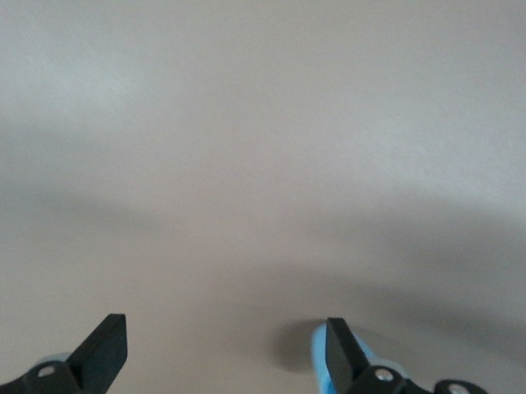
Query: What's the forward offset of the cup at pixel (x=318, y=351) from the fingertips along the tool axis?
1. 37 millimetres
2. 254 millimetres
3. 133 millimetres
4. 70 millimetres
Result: 2. 254 millimetres
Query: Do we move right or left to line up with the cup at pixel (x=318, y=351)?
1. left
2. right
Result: 2. right
